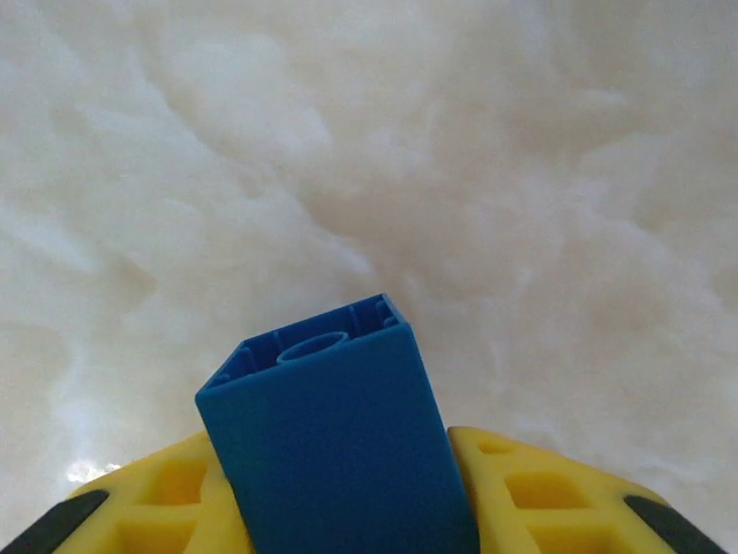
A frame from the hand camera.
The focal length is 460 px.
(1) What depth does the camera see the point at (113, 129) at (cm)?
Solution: 10.6 cm
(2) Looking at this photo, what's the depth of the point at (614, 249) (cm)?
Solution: 13.3 cm
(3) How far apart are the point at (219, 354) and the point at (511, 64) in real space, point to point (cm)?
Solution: 11.0 cm
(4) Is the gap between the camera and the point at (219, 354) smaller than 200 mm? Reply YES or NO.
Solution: YES
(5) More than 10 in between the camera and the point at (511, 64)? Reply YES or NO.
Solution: NO
